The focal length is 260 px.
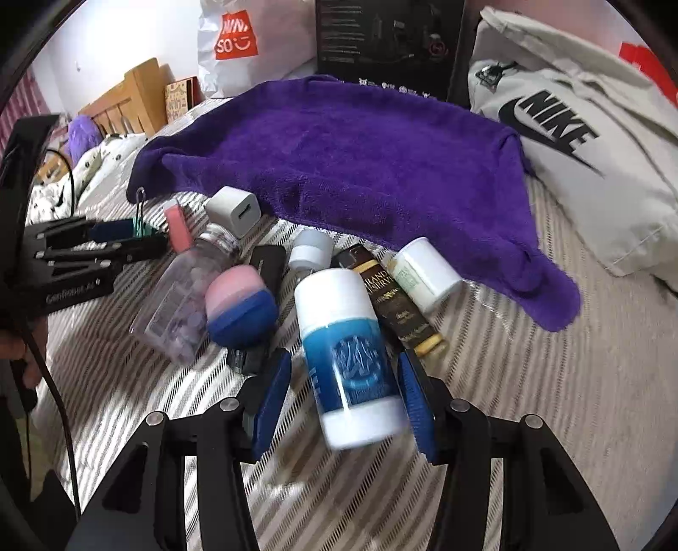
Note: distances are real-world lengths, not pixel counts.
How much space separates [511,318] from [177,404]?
20.6 cm

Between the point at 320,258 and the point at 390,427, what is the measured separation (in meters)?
0.092

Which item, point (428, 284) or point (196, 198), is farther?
point (196, 198)

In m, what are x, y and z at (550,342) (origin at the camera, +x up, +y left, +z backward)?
(-0.036, -0.136, -0.130)

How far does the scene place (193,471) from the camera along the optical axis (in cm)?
9.5

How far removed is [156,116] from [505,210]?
99.4cm

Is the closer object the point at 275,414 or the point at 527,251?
the point at 275,414

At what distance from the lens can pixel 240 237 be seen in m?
0.173

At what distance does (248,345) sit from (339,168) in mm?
160

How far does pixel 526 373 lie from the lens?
0.399 ft

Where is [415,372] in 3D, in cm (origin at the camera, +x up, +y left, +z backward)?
(-3.0, -2.6, -8.8)

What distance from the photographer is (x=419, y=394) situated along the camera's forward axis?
0.258 feet

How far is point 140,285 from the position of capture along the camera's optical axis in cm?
15.4

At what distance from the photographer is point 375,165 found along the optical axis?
0.673 feet

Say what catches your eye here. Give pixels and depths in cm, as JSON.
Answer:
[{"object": "clip", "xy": [139, 225], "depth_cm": 16.4}, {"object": "small white jar", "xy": [424, 271], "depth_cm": 12.7}, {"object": "dark tube", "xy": [398, 305], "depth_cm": 13.6}]

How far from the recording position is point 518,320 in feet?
0.453

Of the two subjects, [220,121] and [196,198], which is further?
[220,121]

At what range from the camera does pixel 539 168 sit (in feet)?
0.644
